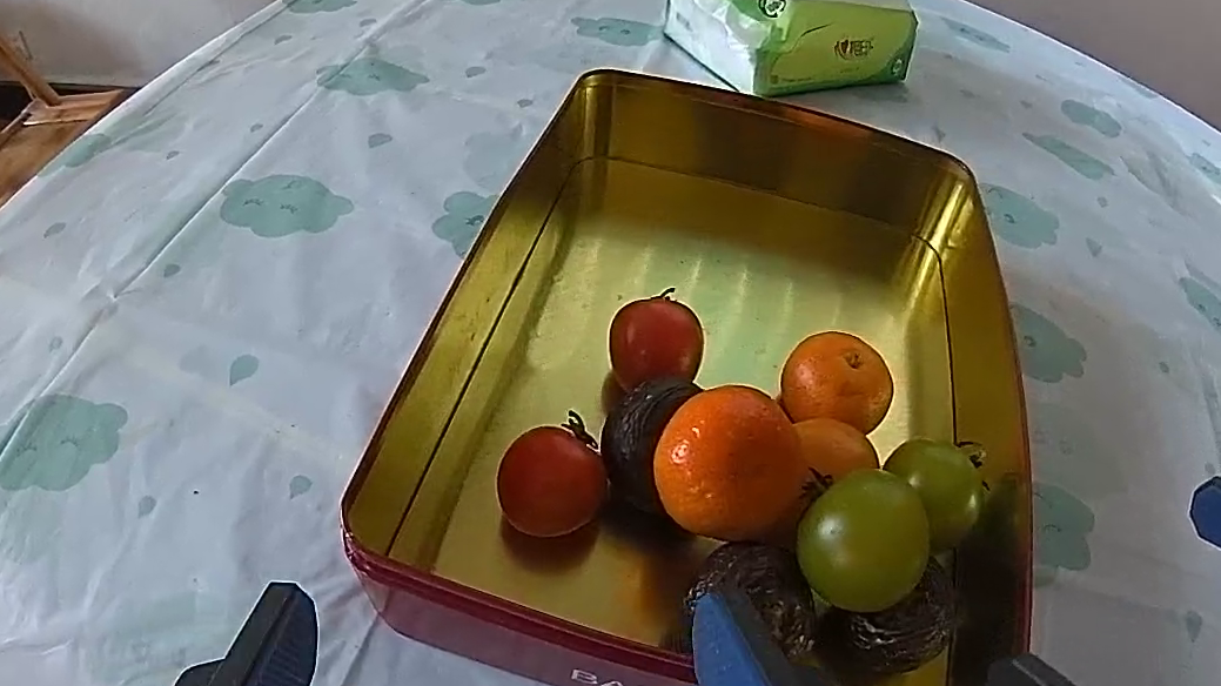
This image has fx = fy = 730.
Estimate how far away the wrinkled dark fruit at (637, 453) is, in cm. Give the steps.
True size ≈ 3.7 cm
Edge pixels: (624, 502), (659, 377)
Size in the image = √((659 - 624)² + (502 - 377)²) = 130 px
Distance = focal length · true size / size in the image = 730 · 3.7 / 130 = 20.8 cm
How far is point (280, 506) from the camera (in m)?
0.225
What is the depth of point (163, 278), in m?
0.292
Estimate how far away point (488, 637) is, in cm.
17.0
